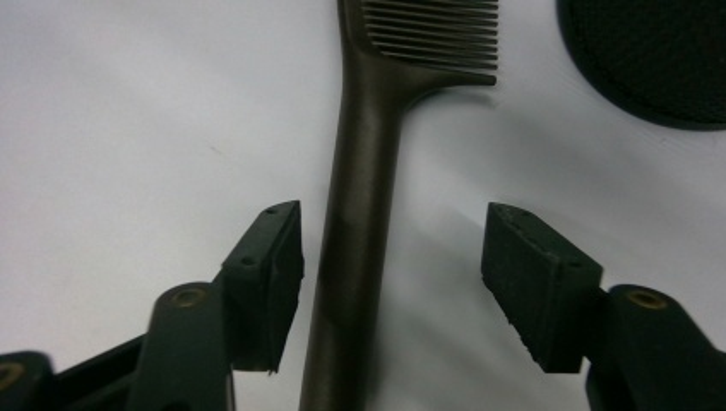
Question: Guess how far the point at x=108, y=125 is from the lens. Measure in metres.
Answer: 0.127

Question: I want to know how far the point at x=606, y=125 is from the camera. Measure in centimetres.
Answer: 11.2

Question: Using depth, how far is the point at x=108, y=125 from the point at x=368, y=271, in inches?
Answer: 4.1

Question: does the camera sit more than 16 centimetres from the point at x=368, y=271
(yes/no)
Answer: No.

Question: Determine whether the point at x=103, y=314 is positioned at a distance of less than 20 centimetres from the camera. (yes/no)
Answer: Yes.

